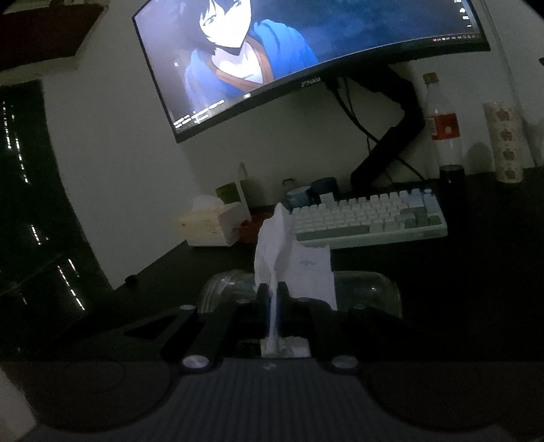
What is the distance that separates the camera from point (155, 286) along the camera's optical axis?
449mm

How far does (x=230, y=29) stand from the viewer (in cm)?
33.2

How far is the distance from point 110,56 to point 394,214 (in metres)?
1.111

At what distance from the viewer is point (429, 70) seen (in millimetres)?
403

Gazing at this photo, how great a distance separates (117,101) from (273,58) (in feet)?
2.477

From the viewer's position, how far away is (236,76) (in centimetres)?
37.3

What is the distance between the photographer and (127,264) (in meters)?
1.034

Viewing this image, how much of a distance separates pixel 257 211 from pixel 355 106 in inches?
15.24

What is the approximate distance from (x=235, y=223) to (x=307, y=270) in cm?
41.0

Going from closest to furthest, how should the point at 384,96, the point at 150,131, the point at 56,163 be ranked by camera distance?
the point at 384,96, the point at 150,131, the point at 56,163

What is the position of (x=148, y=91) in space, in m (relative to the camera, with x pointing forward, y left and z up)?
(0.733, 0.415, 0.461)

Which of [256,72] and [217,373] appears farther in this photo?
[256,72]

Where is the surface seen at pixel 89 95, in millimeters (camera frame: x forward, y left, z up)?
(781, 759, 548)

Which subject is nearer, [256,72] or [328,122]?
[256,72]

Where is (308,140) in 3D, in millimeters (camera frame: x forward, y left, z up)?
(624, -104, 215)

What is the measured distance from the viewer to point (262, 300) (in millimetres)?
99

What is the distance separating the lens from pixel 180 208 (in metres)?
0.873

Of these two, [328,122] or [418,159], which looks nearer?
[418,159]

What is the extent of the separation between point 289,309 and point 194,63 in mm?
465

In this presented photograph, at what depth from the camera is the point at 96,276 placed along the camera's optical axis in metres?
1.053

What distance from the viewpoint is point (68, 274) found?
0.930 metres

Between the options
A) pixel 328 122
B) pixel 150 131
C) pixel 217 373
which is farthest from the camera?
pixel 150 131

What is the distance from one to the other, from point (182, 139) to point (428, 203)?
18.68 inches
